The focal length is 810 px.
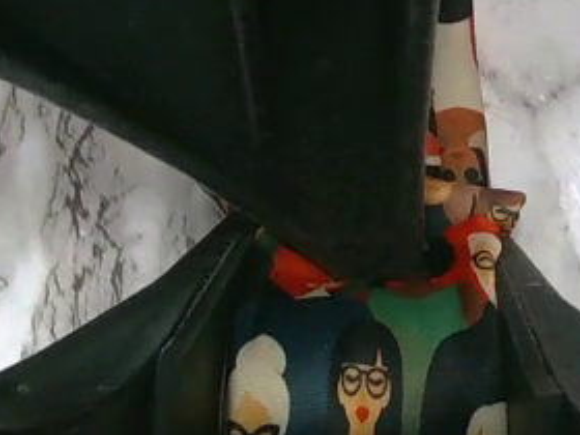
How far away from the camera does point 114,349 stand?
90 millimetres

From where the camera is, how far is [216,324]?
0.105 meters

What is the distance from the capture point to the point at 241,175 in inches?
4.73

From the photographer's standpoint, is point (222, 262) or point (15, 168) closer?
point (222, 262)

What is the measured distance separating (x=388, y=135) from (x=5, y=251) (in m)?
0.084

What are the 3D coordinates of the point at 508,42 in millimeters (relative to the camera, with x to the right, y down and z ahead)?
(44, -35, 158)

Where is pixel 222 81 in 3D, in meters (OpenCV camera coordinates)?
(-0.009, -0.018, 0.111)

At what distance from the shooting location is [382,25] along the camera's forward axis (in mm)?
104

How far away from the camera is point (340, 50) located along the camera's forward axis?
10.7 centimetres

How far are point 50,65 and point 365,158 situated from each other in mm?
44

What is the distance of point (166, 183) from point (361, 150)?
5.5cm

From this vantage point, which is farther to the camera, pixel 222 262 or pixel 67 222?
pixel 67 222

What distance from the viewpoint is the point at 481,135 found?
0.148m

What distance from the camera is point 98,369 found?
84 mm

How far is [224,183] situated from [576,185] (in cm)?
7.2

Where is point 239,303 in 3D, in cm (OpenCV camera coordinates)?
(-0.7, 1.2, 11.7)

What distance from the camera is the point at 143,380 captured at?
84 millimetres

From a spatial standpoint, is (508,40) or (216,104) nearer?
(216,104)

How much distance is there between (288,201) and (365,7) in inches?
1.29

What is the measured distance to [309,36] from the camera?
0.106m
